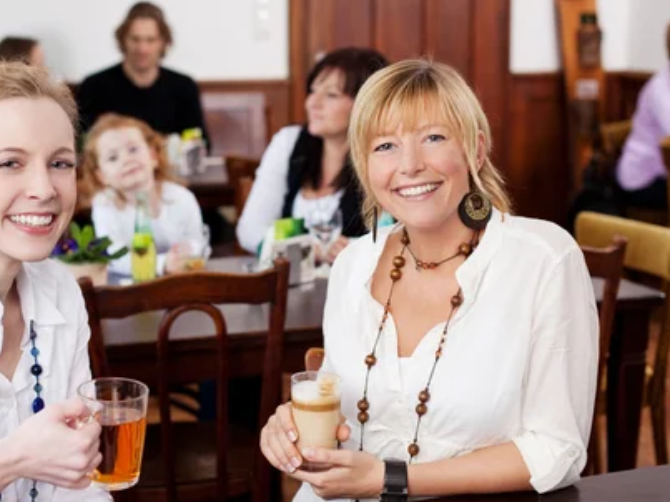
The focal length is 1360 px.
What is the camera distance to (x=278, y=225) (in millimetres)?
3402

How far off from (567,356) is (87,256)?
1.61 m

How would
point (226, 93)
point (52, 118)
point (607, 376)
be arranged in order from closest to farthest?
point (52, 118) < point (607, 376) < point (226, 93)

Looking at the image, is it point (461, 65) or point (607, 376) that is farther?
point (461, 65)

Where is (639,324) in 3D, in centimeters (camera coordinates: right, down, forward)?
(73, 18, 328)

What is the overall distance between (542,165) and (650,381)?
12.9 feet

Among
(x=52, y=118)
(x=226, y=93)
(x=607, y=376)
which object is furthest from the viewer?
(x=226, y=93)

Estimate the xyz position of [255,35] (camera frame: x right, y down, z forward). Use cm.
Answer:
(-41, -109, 688)

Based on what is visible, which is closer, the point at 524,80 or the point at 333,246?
the point at 333,246

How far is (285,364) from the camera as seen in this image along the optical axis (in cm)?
301

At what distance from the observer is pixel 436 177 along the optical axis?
210 centimetres

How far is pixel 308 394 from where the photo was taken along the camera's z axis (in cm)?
186

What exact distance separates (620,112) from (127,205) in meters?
4.18

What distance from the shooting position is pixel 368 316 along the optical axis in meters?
2.18

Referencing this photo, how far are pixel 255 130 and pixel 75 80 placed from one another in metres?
0.93

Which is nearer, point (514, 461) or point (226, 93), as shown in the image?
point (514, 461)

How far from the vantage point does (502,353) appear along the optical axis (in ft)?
6.70

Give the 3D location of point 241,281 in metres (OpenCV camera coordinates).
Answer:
(-0.18, 0.06, 2.64)

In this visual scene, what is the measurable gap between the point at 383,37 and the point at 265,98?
2.50 feet

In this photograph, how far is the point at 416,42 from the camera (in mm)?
7256

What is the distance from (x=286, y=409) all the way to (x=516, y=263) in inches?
17.1

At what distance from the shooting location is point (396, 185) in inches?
83.4

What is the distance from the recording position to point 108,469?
169 cm
